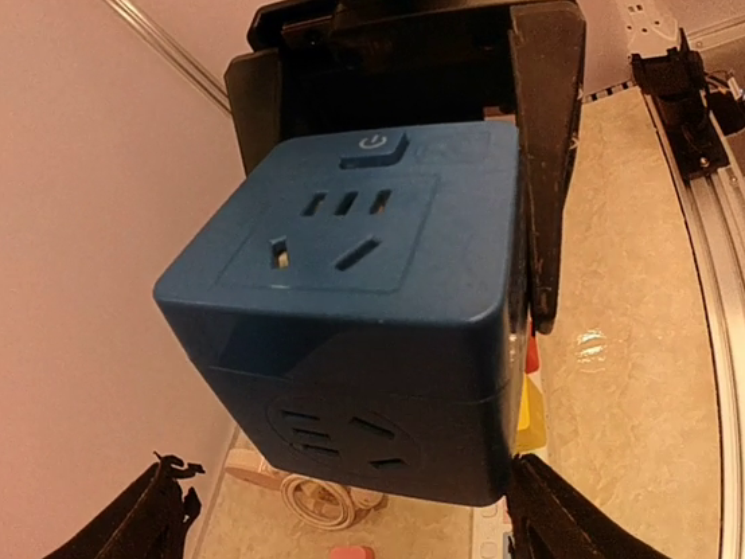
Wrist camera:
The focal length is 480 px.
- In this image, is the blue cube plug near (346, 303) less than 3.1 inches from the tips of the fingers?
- Yes
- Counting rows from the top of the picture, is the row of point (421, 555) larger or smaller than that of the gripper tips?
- Larger
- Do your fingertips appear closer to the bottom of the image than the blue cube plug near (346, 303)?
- Yes
